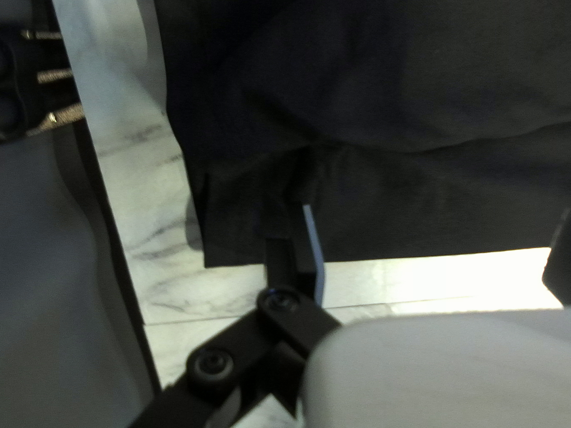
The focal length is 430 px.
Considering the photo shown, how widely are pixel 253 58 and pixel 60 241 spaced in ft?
0.494

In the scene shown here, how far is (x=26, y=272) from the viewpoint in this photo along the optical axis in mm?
204

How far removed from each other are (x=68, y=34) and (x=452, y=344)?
0.738 feet

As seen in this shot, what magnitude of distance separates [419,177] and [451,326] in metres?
0.156

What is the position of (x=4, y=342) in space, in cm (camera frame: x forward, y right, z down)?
(18.3, -12.7, 5.8)

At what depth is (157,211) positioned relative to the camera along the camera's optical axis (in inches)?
9.67

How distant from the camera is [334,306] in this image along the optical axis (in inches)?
10.64

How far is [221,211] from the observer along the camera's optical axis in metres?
0.231

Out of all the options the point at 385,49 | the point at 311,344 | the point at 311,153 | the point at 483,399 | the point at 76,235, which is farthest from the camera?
the point at 76,235

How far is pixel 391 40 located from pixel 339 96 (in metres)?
0.034

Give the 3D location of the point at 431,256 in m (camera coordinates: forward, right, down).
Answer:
(0.247, 0.081, 0.024)

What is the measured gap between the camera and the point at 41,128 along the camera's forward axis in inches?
8.95

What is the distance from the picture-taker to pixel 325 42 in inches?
7.29

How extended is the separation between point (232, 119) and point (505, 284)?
194 mm

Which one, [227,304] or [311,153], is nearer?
[311,153]

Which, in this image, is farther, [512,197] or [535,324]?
[512,197]

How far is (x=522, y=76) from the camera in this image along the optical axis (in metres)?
0.210

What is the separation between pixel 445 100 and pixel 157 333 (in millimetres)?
218

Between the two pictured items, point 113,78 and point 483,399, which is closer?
point 483,399

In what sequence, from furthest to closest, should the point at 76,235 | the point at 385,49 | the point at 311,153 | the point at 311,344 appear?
the point at 76,235 > the point at 311,153 > the point at 385,49 > the point at 311,344

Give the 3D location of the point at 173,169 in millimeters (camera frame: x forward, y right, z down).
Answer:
(237, -63, -25)

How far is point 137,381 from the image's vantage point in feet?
0.950

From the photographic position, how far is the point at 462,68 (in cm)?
20.4
